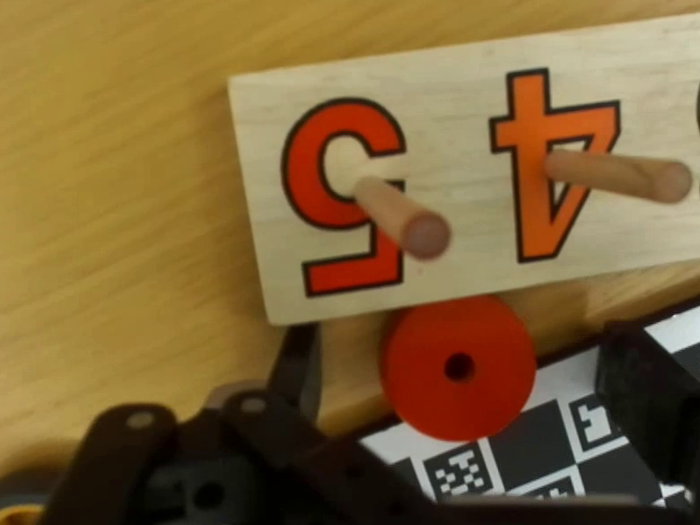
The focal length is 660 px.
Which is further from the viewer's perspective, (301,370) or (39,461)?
(39,461)

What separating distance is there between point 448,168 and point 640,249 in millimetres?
48

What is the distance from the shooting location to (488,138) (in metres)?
0.138

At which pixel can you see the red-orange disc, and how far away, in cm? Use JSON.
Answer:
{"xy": [458, 398], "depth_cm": 15.4}

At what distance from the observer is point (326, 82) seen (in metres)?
0.131

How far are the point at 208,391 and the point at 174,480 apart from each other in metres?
0.052

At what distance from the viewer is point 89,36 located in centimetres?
13.3

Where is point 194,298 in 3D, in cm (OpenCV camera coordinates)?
(-3.6, 0.8, 15.2)

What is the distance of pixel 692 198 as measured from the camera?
146mm

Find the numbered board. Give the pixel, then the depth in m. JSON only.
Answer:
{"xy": [450, 139], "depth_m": 0.137}

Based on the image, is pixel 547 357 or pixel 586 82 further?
pixel 547 357

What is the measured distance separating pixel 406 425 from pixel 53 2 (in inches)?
4.80

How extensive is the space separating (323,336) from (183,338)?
0.033 meters

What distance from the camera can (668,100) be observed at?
0.140m

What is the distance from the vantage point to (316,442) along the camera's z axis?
0.102m

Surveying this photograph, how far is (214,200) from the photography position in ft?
0.479

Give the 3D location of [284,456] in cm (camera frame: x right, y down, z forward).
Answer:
(-1.0, 2.9, 10.0)

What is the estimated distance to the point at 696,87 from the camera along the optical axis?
140 mm
